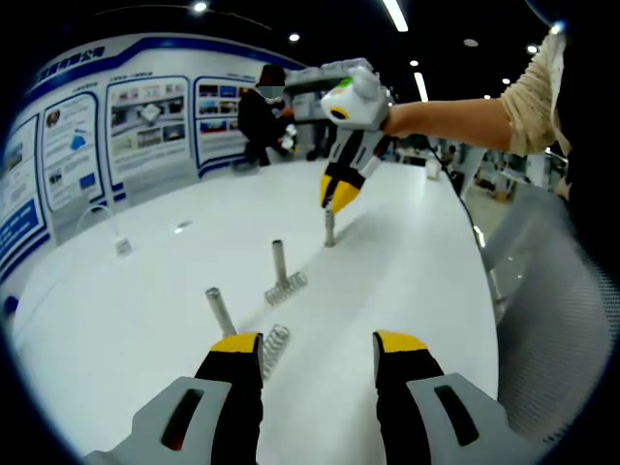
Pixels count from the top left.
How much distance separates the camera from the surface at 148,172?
~72.5 cm
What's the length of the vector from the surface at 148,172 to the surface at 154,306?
~90.3 cm
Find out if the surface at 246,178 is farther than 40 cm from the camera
yes
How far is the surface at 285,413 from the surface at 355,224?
~34.4 cm
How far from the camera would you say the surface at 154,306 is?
~18.8 cm
